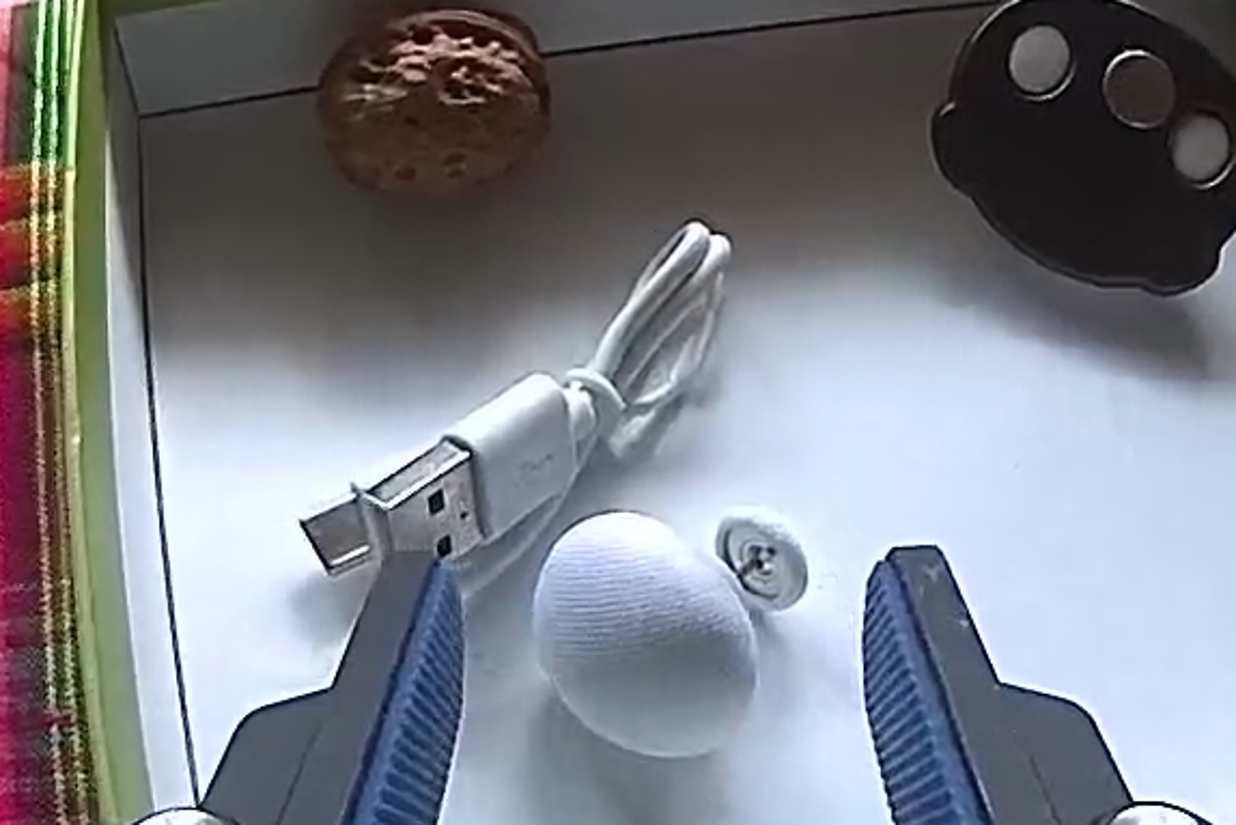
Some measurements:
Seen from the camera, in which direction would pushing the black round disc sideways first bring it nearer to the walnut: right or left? left
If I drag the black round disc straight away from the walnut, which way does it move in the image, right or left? right
